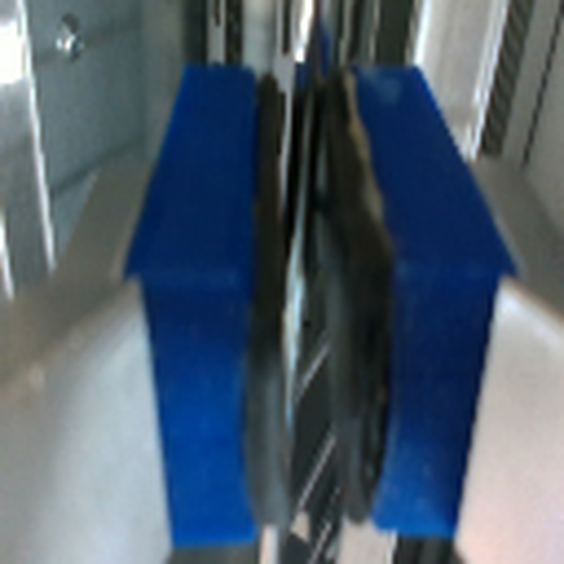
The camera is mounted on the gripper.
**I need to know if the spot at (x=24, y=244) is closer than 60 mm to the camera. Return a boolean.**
false

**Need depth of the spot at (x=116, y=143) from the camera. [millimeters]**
Roughly 154 mm.

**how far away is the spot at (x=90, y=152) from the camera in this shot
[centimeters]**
Looks like 15 cm.

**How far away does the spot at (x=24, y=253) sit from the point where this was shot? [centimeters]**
Estimated at 12 cm.

